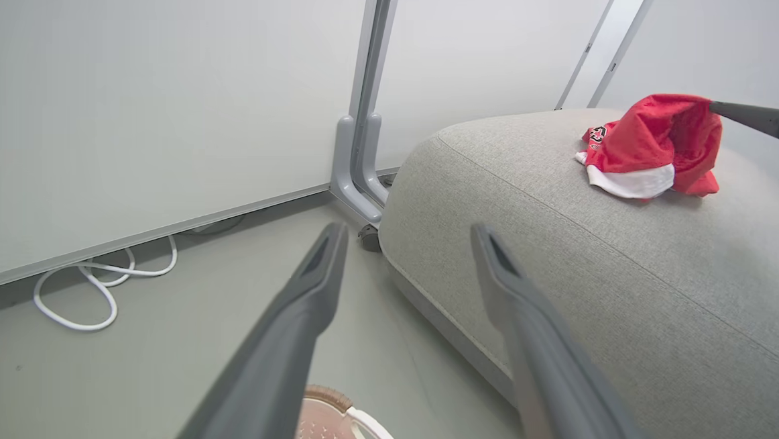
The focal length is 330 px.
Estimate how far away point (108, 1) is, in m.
0.347
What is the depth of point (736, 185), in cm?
51.9
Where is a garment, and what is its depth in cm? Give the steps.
Pixel: (650, 154)
Endpoints: (648, 96), (648, 198)
Apparent size = 198 - 96 = 102 px
Real size ~ 11.3 cm
Depth = focal length * real size / apparent size = 330 * 11.3 / 102 = 36.6 cm
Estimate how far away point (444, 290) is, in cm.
47.7
